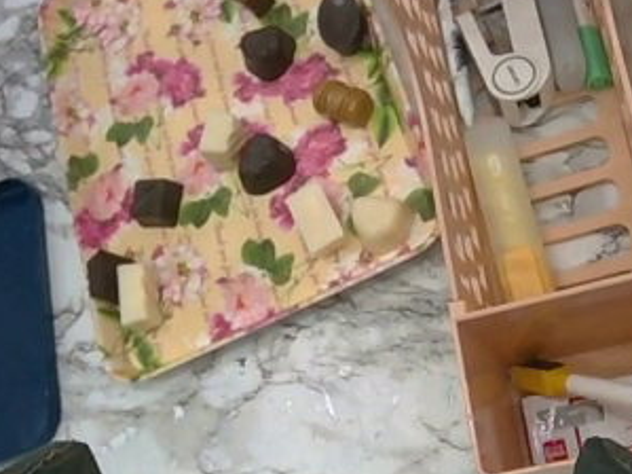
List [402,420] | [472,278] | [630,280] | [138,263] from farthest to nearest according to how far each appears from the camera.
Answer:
[138,263] > [402,420] > [472,278] > [630,280]

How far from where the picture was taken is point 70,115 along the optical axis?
22.06 inches

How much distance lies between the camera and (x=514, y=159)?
409mm

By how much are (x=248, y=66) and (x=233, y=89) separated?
0.02 m

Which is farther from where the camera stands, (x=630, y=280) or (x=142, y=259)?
(x=142, y=259)

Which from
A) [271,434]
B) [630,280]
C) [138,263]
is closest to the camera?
[630,280]

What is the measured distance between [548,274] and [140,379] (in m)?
0.23

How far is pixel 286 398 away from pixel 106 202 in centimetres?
18.3

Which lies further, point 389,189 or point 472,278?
point 389,189

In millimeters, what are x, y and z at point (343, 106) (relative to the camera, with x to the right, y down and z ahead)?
(15, -69, 460)

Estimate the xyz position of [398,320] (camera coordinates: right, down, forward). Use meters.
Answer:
(0.042, 0.043, 0.420)

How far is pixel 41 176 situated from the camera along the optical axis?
1.857 feet

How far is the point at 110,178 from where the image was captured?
0.53 meters

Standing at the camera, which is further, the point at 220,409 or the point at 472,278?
the point at 220,409

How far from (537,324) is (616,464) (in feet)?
0.69

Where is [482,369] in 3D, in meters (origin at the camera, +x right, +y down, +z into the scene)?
(0.067, 0.053, 0.328)

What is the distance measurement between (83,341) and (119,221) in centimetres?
7.6

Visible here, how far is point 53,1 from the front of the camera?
1.958ft

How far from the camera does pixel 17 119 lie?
594mm

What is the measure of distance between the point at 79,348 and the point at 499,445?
28.3 centimetres

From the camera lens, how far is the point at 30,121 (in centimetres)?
58.8

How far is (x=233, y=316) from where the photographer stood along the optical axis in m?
0.46

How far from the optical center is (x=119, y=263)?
0.49 m
